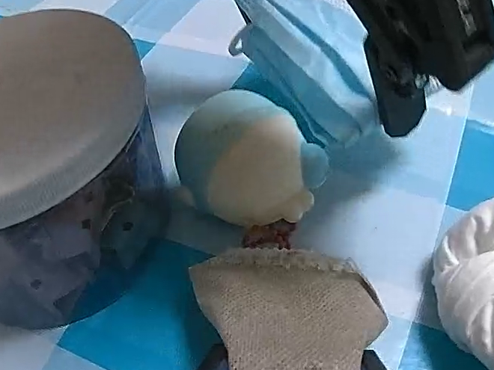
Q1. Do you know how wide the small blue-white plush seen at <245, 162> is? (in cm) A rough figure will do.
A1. 5 cm or so.

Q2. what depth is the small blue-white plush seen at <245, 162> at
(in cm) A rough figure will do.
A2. I'd say 18 cm.

